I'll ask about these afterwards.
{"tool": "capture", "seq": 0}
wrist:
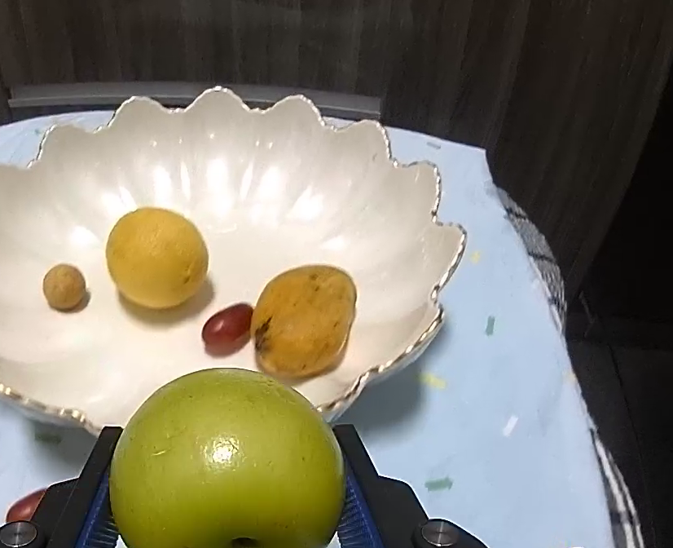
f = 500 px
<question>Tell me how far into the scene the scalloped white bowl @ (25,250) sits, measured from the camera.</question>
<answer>264 mm</answer>
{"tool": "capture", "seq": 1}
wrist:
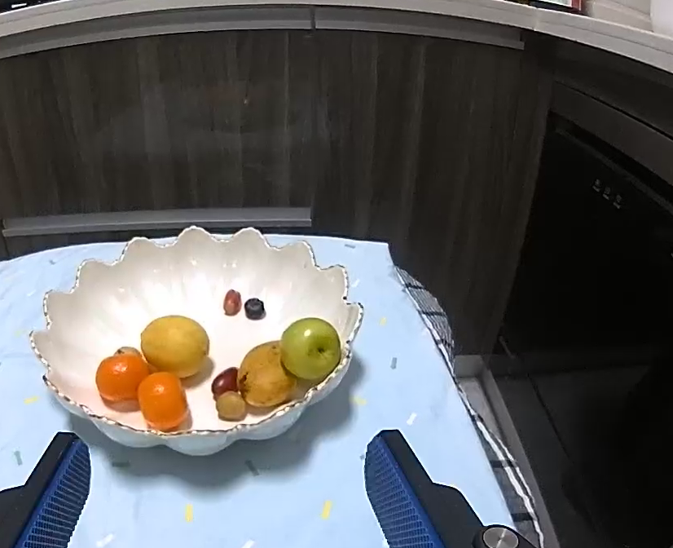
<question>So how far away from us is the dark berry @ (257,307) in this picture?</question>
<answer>494 mm</answer>
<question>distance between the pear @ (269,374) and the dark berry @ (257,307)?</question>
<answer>126 mm</answer>
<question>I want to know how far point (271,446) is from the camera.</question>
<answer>368 mm</answer>
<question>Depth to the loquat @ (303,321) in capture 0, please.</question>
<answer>228 mm</answer>
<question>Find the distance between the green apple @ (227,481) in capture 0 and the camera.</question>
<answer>76 mm</answer>
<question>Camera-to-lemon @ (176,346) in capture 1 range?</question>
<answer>387 mm</answer>
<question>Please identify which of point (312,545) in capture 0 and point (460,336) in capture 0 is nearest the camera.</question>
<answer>point (312,545) in capture 0</answer>
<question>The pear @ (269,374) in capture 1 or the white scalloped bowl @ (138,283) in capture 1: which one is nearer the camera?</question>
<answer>the pear</answer>
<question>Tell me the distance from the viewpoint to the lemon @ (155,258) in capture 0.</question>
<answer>239 mm</answer>
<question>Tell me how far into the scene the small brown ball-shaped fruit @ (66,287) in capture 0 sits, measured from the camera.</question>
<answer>249 mm</answer>
